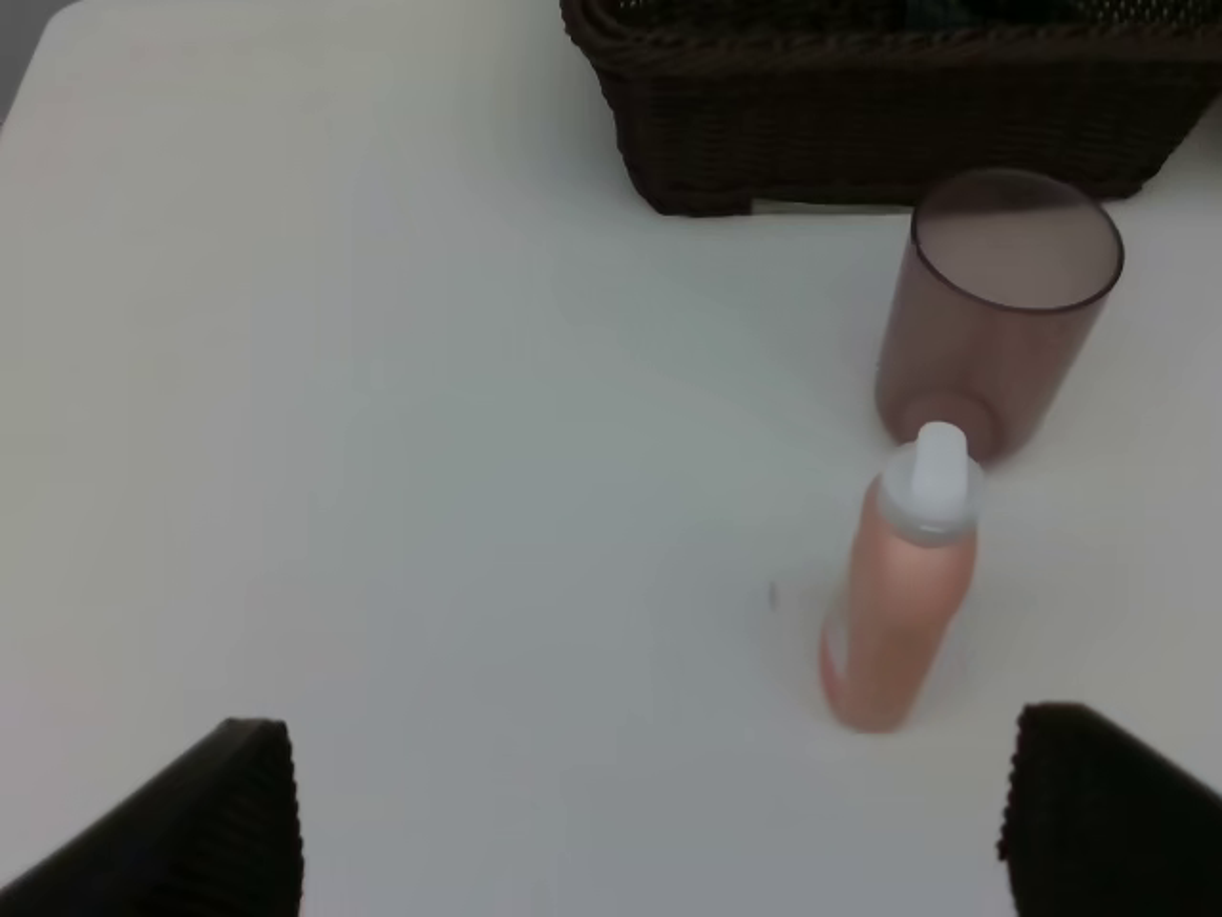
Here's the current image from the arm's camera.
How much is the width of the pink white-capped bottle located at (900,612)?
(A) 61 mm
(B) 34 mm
B
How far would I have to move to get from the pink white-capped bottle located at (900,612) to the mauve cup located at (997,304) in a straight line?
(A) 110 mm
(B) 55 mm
A
